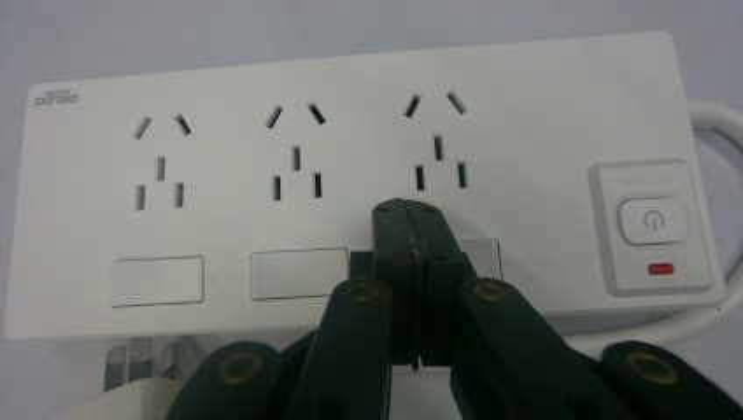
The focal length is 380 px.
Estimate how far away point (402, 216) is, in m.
0.088
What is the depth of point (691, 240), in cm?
10.6
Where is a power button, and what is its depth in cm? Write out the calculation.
Position in the image: (654, 223)
Endpoints: (619, 223), (685, 219)
Size in pixels = √((685 − 619)² + (223 − 219)²) = 66 px
True size ≈ 1.8 cm
Depth = focal length × true size / size in pixels = 380 × 1.8 / 66 = 10.4 cm
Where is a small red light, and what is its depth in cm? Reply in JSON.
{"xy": [656, 268], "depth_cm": 10.5}
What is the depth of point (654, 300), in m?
0.106
